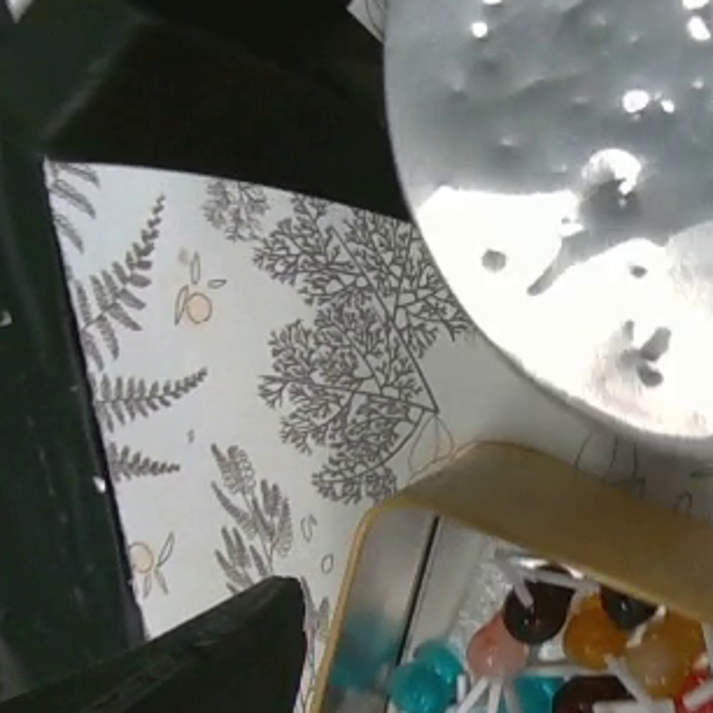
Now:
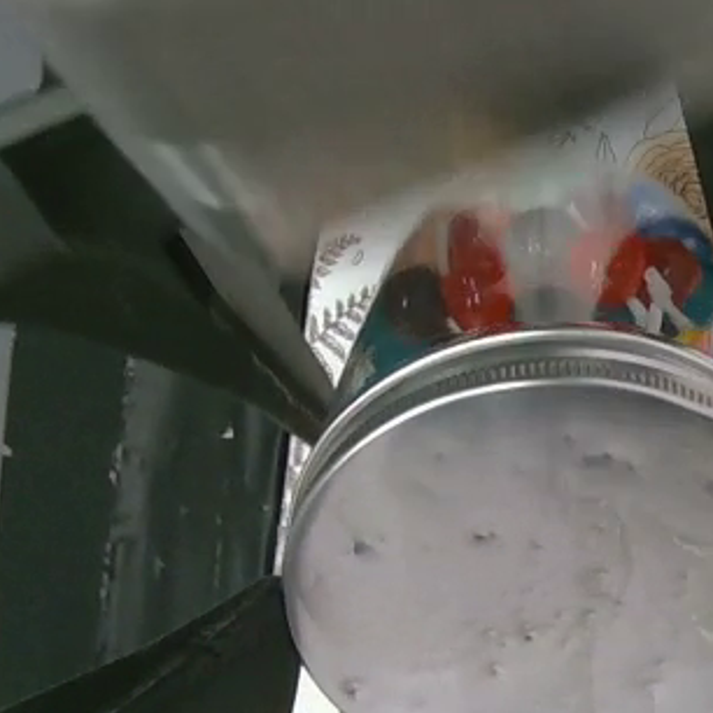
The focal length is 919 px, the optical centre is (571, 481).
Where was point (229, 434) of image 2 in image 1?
[6, 320]
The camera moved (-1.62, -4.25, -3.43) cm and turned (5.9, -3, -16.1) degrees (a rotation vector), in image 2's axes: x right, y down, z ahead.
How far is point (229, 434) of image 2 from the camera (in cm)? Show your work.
Match in image 1: (6, 320)
Lens distortion: too large to triangulate
Estimated depth ≈ 29.2 cm
